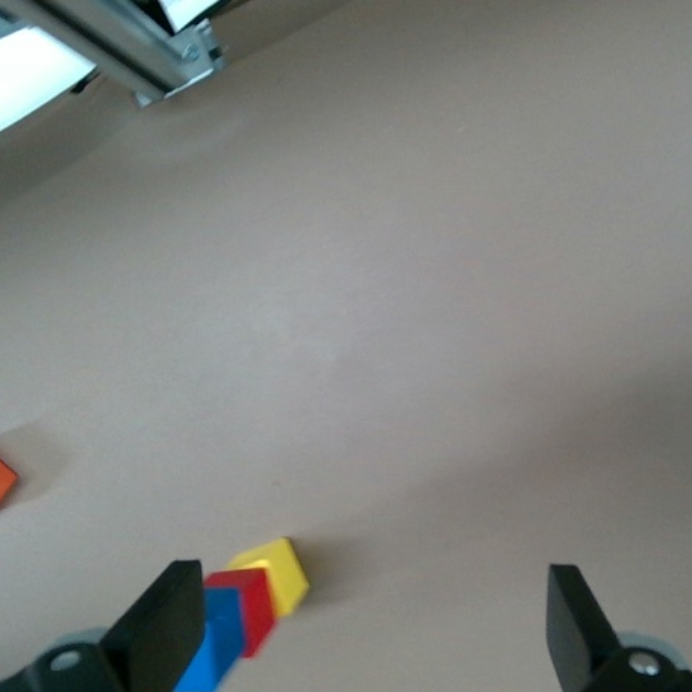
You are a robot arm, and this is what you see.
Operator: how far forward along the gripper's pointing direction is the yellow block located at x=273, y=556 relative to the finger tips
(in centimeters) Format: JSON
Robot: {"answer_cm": 30.6}
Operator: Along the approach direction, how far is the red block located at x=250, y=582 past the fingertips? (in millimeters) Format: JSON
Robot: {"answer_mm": 256}
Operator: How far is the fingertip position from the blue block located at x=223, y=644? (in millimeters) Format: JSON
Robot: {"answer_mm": 270}
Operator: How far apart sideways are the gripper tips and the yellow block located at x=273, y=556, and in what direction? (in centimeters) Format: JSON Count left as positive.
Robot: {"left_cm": 10.8}
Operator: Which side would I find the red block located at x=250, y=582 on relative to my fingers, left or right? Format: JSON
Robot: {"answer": "left"}
